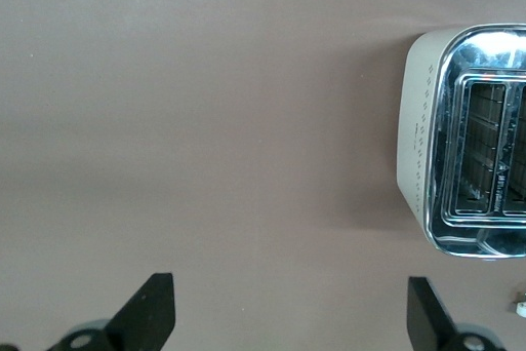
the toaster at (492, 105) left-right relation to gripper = right
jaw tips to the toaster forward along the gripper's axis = 250 millimeters
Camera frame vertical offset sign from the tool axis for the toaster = up
